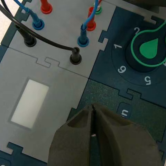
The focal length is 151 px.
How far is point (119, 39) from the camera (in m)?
0.179
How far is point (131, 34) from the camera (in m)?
0.181
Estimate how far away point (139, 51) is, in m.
0.156
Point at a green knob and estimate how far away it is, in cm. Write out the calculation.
Pixel: (148, 48)
Edge pixels: (150, 30), (164, 62)
Size in the image = sqrt((164 - 150)^2 + (62 - 30)^2) = 35 px
Real size: about 3.8 cm
Distance = focal length * real size / size in the image = 151 * 3.8 / 35 = 16.4 cm
